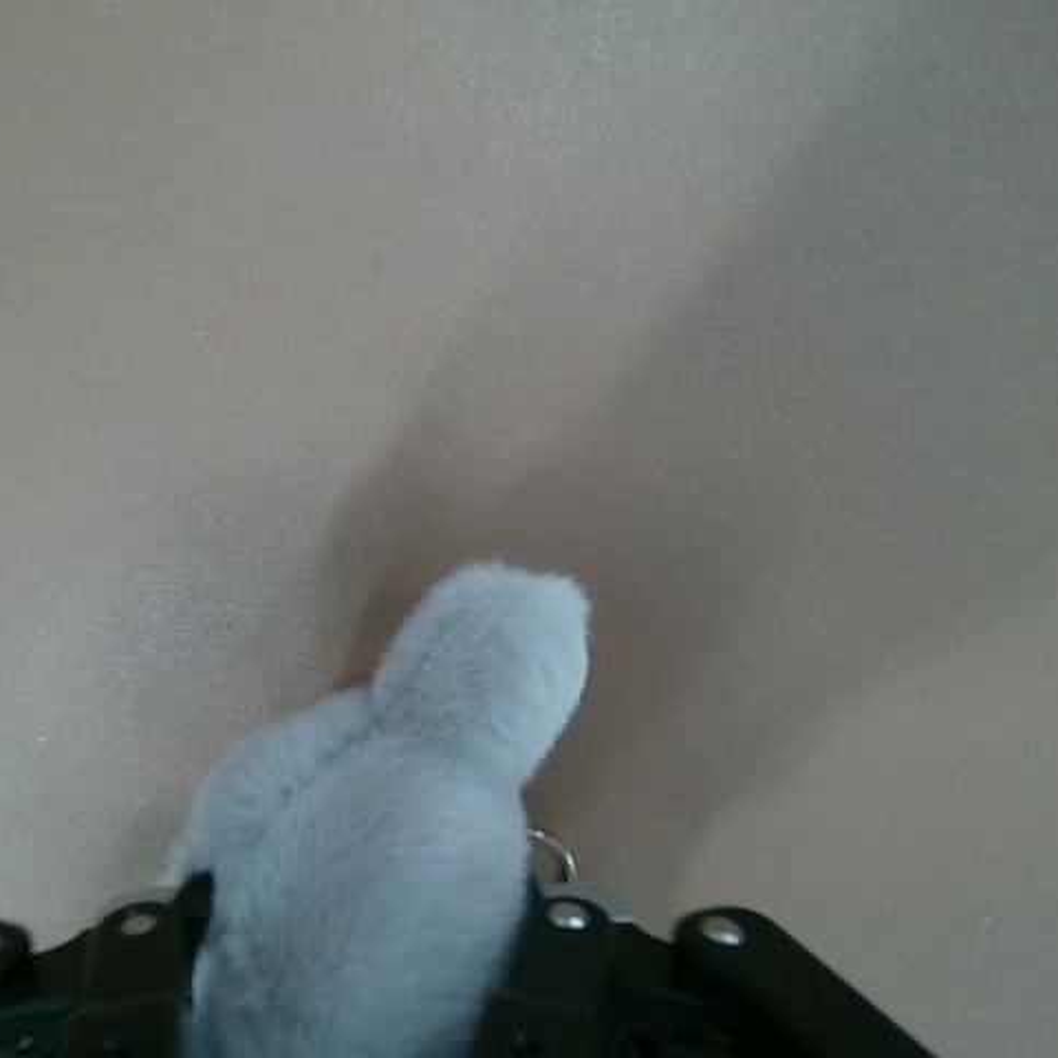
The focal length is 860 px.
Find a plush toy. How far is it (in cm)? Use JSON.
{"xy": [360, 836], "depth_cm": 12.1}
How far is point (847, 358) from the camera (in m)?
0.159
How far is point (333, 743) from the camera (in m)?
0.139
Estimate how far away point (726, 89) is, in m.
0.150
